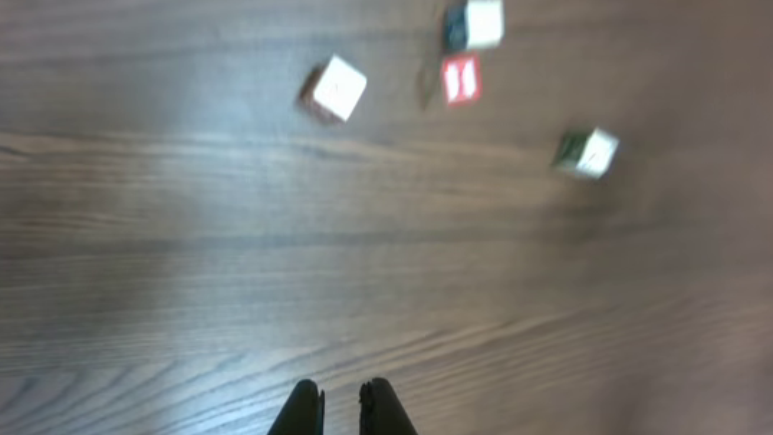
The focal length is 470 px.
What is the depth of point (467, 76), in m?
0.348
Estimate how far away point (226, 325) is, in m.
0.351
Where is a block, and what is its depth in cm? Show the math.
Pixel: (586, 151)
Endpoints: (578, 175), (595, 129)
Size in the image = √((595 - 578)² + (175 - 129)²) = 49 px
Physical size ≈ 4.1 cm
Depth = focal length × physical size / size in the image = 470 × 4.1 / 49 = 39.3 cm
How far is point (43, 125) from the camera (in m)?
0.289
